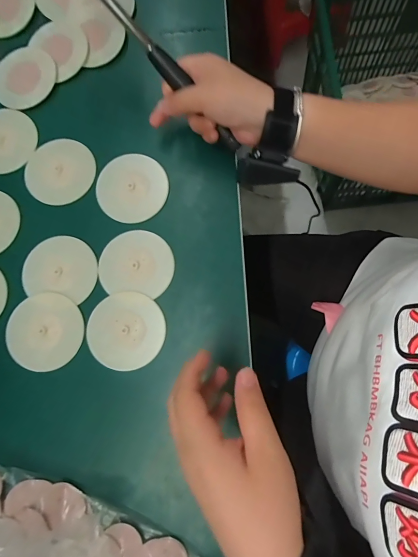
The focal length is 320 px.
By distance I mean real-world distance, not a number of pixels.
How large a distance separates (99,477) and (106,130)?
406 mm

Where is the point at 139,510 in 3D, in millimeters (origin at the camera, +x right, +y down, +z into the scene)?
(-68, 239, 335)

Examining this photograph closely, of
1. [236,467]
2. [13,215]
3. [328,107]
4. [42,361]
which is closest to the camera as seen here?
[236,467]

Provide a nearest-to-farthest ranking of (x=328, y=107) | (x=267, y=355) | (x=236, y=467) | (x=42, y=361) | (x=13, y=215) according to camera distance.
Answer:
(x=236, y=467) < (x=328, y=107) < (x=42, y=361) < (x=13, y=215) < (x=267, y=355)

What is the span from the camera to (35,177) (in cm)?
43.0

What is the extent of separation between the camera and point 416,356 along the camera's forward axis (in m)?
0.210

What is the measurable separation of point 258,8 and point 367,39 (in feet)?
1.403

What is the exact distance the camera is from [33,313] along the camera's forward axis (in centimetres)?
38.9

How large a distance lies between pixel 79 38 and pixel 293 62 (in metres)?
1.002

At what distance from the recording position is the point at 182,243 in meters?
0.391

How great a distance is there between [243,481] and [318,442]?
194 millimetres

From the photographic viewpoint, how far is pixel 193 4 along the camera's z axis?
463mm

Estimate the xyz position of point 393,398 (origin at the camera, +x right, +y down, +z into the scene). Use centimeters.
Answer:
(13.2, 8.6, 21.6)

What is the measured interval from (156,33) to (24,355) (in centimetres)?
44.6

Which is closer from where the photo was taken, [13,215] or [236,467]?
[236,467]

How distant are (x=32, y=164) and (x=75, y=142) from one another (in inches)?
2.34

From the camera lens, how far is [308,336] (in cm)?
56.6

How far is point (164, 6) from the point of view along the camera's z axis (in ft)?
1.557

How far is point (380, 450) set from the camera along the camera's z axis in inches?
8.10

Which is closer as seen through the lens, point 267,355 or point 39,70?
point 39,70

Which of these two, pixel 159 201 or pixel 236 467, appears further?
pixel 159 201

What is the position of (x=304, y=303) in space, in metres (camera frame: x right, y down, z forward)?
(0.171, 0.046, 0.555)

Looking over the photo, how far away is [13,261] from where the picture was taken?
412 millimetres
